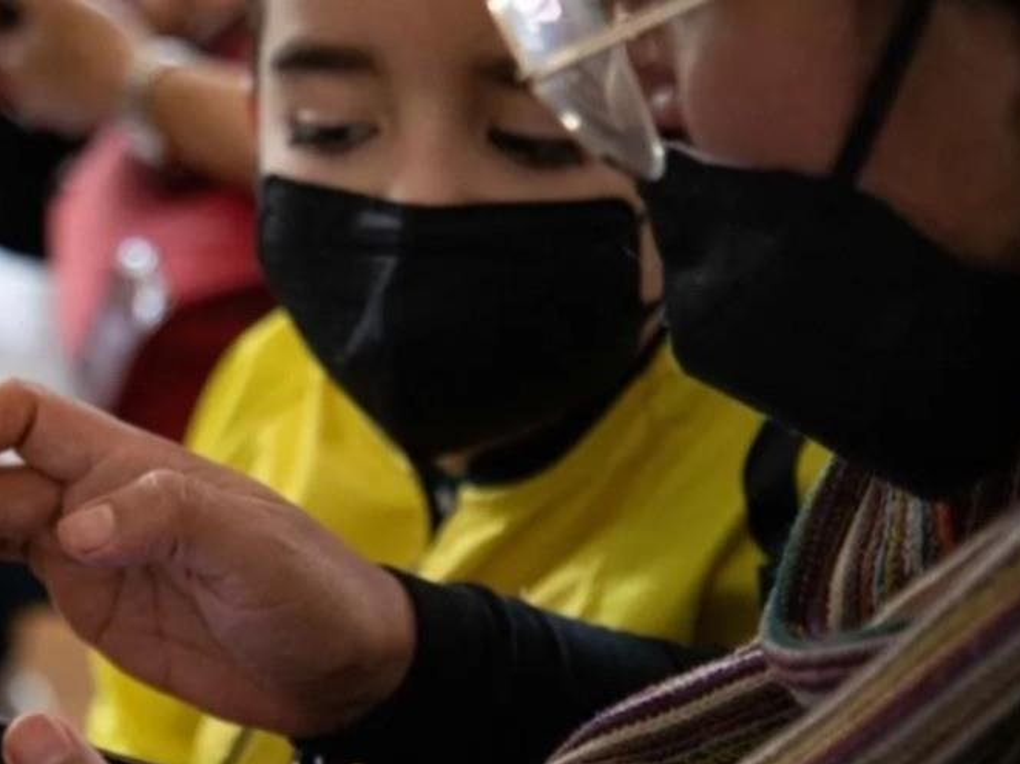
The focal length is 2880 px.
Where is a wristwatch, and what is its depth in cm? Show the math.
Position in the image: (142, 96)
Edges: (139, 159), (162, 37)
Size in the image = √((162 − 139)² + (159 − 37)²) = 124 px
True size ≈ 6.7 cm
Depth = focal length × true size / size in the image = 2880 × 6.7 / 124 = 155.6 cm
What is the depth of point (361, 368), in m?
1.221
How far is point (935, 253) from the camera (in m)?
0.979
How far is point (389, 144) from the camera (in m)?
1.206
